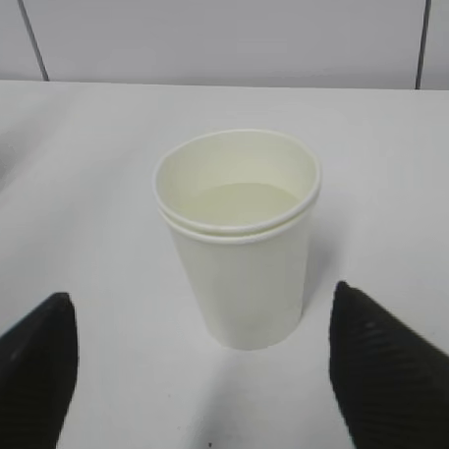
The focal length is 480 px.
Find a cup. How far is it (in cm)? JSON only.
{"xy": [237, 191], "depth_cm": 25.5}
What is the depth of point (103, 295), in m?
0.291
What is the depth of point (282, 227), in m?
0.189
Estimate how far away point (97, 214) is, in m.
0.354
